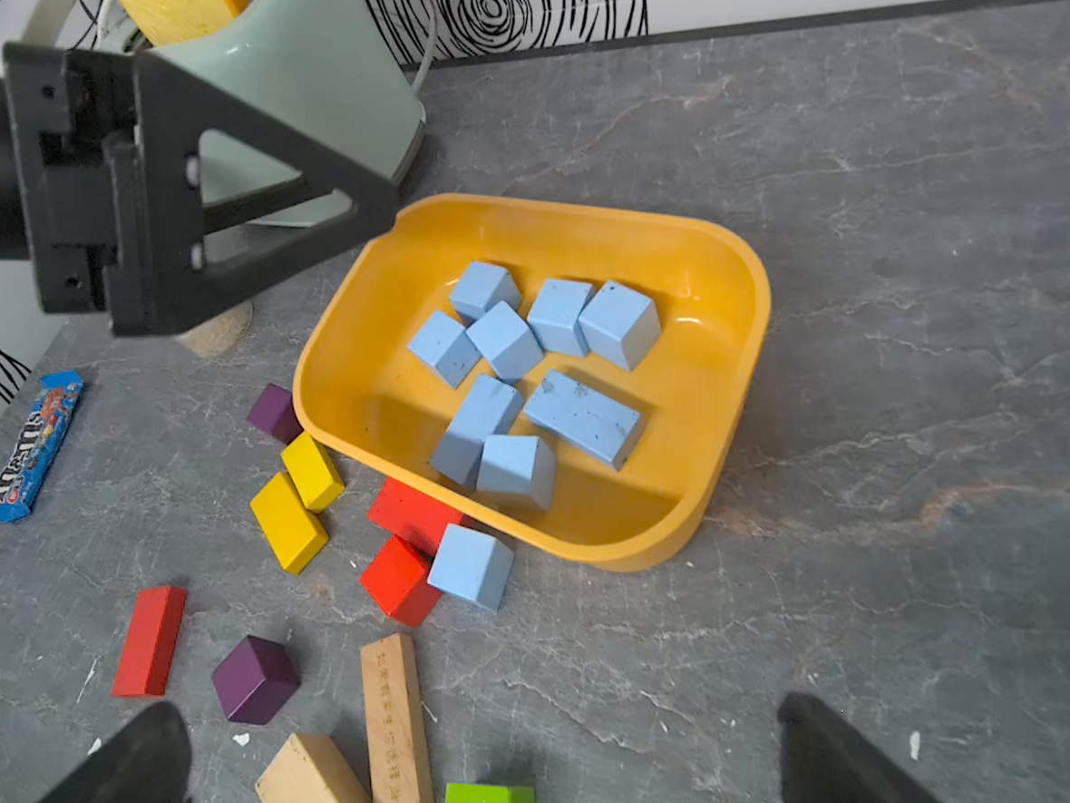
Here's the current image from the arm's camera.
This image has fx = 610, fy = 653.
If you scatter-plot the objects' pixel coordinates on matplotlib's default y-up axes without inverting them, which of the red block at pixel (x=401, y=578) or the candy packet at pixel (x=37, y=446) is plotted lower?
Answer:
The candy packet
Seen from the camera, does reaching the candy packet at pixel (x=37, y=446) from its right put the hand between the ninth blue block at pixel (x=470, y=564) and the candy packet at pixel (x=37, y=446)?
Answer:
Yes
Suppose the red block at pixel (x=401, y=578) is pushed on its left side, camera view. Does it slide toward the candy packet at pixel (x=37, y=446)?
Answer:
No
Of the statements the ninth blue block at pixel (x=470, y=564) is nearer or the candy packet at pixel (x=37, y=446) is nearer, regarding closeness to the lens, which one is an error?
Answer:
The candy packet is nearer
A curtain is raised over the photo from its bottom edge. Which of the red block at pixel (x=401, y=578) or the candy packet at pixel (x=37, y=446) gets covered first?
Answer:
The red block
